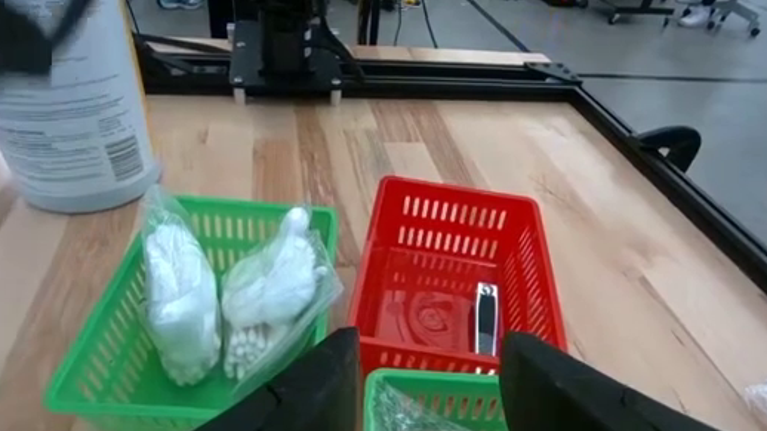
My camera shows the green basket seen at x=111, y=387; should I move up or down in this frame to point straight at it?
The answer is down.
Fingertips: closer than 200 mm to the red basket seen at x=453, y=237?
no
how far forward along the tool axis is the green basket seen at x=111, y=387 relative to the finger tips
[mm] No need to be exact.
103 mm ahead.
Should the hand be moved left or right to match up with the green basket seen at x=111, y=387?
Should be left.
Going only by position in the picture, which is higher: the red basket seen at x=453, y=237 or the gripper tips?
In the picture, the red basket seen at x=453, y=237 appears higher than the gripper tips.
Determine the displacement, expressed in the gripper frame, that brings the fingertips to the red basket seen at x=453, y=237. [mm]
It's 42 mm right, 55 mm down and 253 mm forward in the gripper's frame.
